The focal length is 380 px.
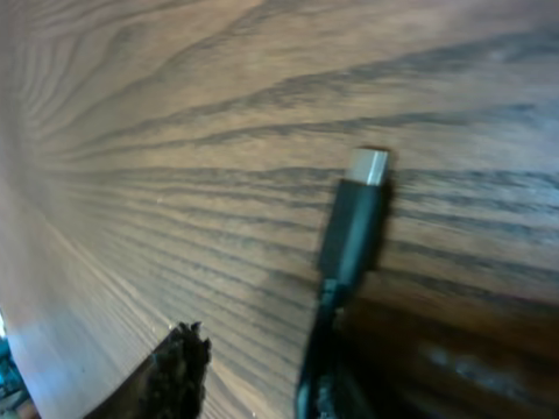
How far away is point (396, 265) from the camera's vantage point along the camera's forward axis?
0.081 metres

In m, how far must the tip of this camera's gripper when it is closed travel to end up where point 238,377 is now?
0.049

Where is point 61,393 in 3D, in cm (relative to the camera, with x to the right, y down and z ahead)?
(-23.9, 20.2, 40.3)

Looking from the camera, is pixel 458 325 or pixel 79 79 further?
pixel 79 79

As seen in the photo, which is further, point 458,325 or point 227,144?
point 227,144

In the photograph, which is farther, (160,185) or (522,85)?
(160,185)

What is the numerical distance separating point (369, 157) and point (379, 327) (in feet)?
0.127

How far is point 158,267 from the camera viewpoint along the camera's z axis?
160mm

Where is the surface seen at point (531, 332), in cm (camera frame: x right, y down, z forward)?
(4.3, 2.1, 6.5)

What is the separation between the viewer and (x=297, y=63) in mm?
87

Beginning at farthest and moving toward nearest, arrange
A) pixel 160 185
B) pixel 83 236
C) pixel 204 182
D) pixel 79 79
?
pixel 83 236 → pixel 79 79 → pixel 160 185 → pixel 204 182

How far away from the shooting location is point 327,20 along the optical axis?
3.13 inches

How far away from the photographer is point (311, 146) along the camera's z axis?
9.0 cm

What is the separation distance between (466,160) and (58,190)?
0.809 ft

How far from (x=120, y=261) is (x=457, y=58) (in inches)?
6.93

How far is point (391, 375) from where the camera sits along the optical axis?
88 millimetres

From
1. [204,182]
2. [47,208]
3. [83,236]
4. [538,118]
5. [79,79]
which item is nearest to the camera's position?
[538,118]

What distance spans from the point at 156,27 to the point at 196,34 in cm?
2.3

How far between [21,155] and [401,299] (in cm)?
31.9

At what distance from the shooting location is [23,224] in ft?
1.143

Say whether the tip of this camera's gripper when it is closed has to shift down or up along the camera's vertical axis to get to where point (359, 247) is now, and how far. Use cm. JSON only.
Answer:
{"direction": "up", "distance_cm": 2.6}

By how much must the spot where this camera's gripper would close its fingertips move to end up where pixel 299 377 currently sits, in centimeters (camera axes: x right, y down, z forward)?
(0.9, 1.3, 1.1)

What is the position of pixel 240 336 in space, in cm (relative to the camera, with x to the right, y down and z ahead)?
(-1.3, 4.3, 12.8)

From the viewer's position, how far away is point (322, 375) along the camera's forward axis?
3.85 inches

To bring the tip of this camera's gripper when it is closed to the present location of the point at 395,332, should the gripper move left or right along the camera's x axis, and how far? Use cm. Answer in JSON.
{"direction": "right", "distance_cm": 2.9}

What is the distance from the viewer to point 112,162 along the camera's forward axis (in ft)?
0.561

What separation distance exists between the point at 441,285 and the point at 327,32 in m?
0.057
